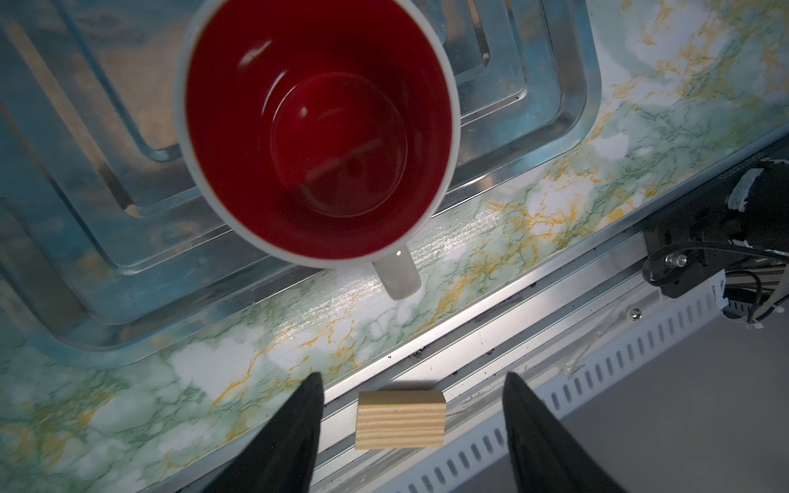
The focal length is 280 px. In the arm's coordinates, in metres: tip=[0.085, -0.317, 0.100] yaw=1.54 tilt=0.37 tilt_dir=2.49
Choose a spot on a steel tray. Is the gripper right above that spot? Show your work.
Steel tray: at (554, 141)
Where the gripper would land: (376, 287)
Error right in the image ≈ 0.115 m
Error up in the image ≈ 0.090 m
Image right, in the arm's axes = (cos(yaw), sin(yaw)) = (cos(1.54), sin(1.54)) = (0.031, 1.000)
Image up, in the arm's axes = (-sin(yaw), cos(yaw)) = (-1.000, 0.031)
Move = error right × image right + error up × image up = 0.115 × (0.031, 1.000) + 0.090 × (-1.000, 0.031) = (-0.086, 0.118) m
Target = tip + move = (0.085, -0.317) + (-0.086, 0.118) = (-0.001, -0.199) m
Distance to move = √((-0.086)² + 0.118²) = 0.146 m
Lined up (within 0.02 m)? 0.146 ≥ 0.02, so no
